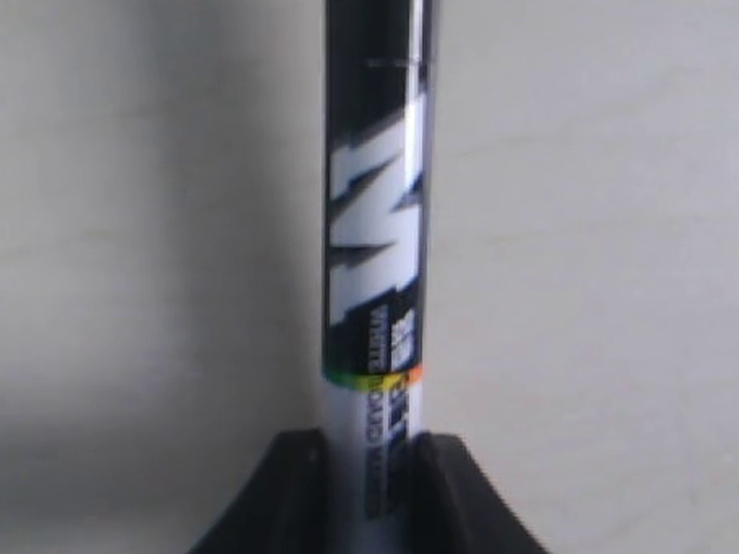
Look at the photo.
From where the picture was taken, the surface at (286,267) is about twelve centimetres away.
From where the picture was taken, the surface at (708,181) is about thirteen centimetres away.
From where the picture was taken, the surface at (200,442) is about thirteen centimetres away.
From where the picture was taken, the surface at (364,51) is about nine centimetres away.
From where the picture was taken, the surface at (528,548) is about nine centimetres away.
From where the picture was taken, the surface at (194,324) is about twelve centimetres away.
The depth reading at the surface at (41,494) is thirteen centimetres.
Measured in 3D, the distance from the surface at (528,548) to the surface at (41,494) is eight centimetres.
